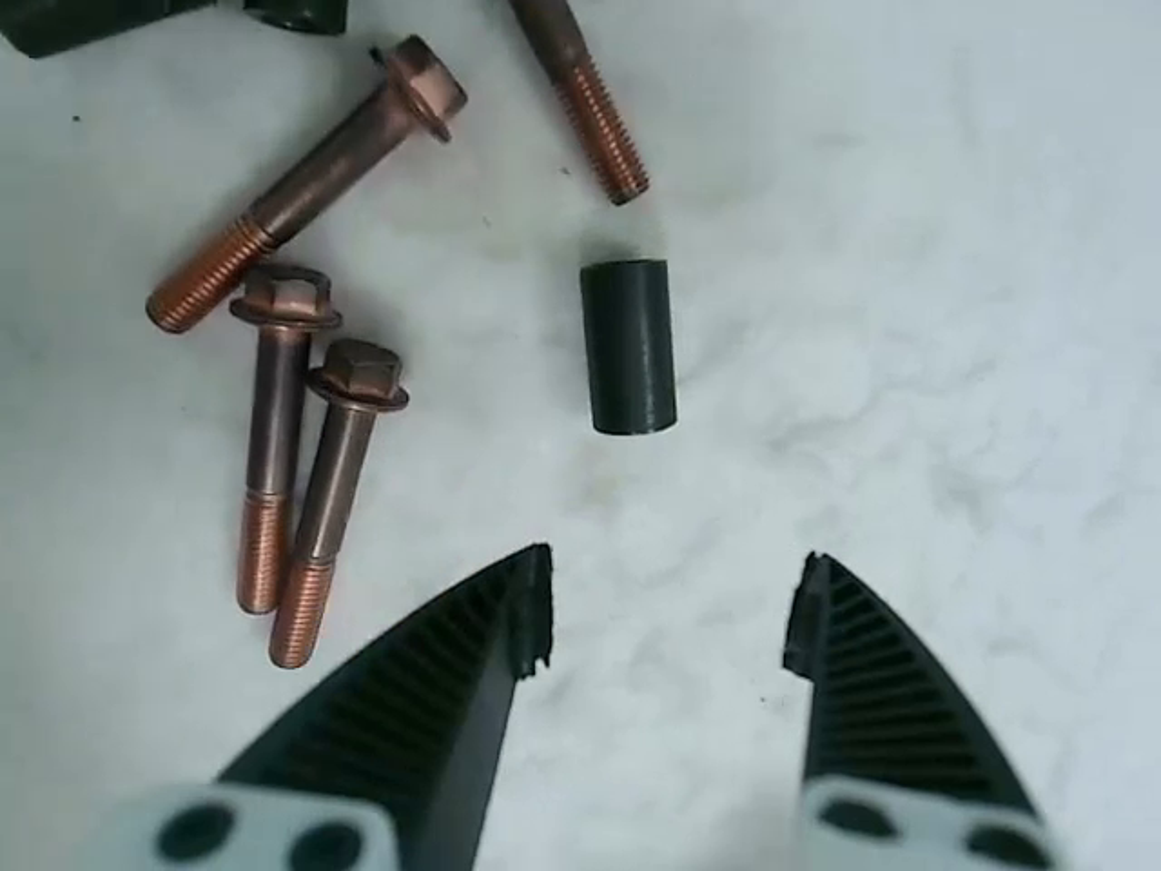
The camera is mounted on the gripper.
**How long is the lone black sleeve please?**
1.3 inches

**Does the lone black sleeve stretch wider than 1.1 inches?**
no

